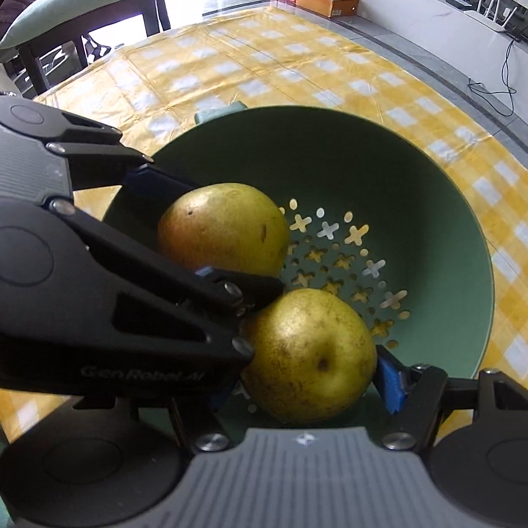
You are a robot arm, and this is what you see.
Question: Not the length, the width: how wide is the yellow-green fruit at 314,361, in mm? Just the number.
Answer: 50

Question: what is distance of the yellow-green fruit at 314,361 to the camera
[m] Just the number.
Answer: 0.105

